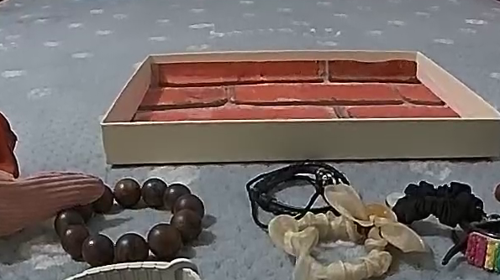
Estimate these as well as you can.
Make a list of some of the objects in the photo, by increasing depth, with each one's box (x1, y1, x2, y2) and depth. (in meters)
1. brown bead bracelet: [54, 178, 205, 267]; 0.291 m
2. black hair tie: [393, 181, 485, 228]; 0.293 m
3. black hair tie: [247, 162, 349, 229]; 0.356 m

